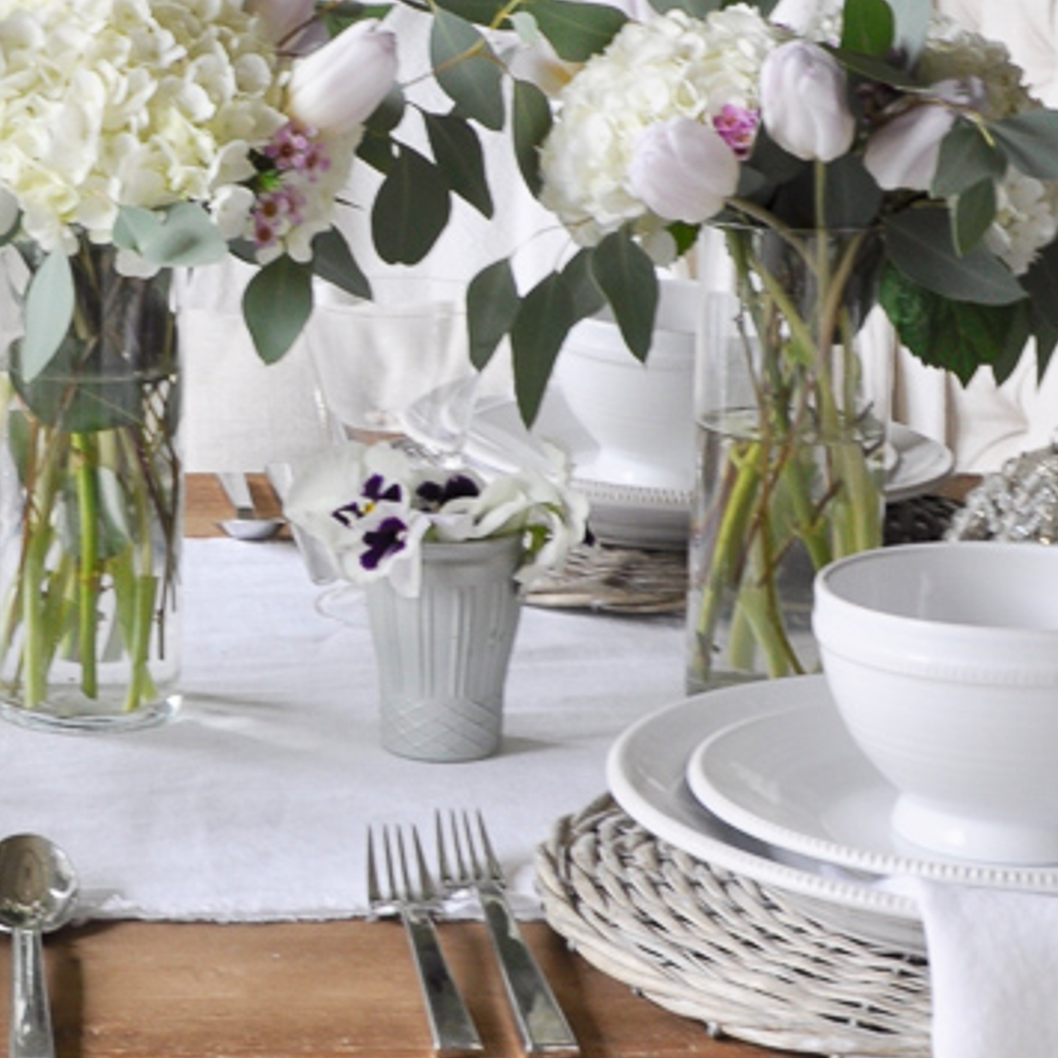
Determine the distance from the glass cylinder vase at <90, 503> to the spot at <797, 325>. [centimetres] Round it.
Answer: 29 centimeters
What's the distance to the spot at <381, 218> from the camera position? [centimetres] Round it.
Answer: 170 centimeters
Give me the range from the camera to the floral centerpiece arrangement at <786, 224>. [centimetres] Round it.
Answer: 168 centimeters
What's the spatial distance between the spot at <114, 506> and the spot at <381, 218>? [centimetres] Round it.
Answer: 16 centimeters
